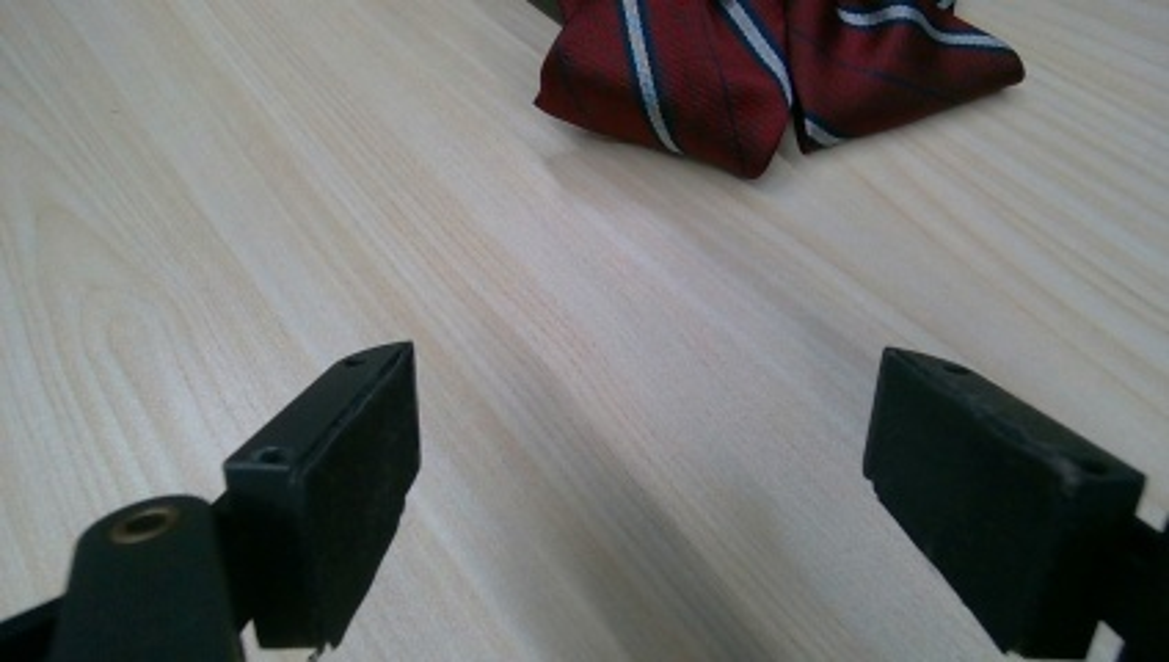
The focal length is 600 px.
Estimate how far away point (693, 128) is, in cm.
15.6
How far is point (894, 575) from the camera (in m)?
0.128
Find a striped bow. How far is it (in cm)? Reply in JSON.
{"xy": [685, 75], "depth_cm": 15.0}
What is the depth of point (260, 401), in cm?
15.3
